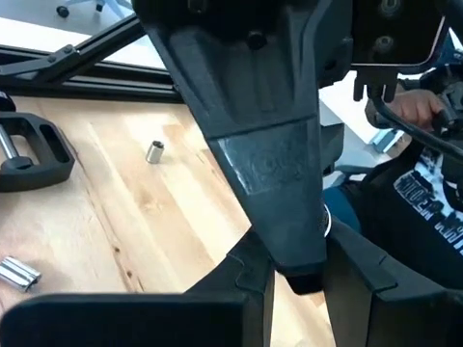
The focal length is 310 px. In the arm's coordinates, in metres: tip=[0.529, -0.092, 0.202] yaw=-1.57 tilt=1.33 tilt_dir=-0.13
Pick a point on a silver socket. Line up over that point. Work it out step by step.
Silver socket: pixel (18, 275)
Going straight down, the gripper lands: below the image
Error right in the image: about -0.124 m
Error up in the image: about 0.063 m
Image right, in the arm's axes = (cos(yaw), sin(yaw)) = (cos(-1.57), sin(-1.57)) = (0.001, -1.000)
Image up, in the arm's axes = (-sin(yaw), cos(yaw)) = (1.000, 0.001)
Move = error right * image right + error up * image up = -0.124 * (0.001, -1.000) + 0.063 * (1.000, 0.001) = (0.063, 0.124) m
Goal = tip + move = (0.529, -0.092) + (0.063, 0.124) = (0.592, 0.032) m
Length of the move = sqrt(0.063^2 + 0.124^2) = 0.139 m
Lined up before the move (within 0.02 m)? 0.139 >= 0.02, so no
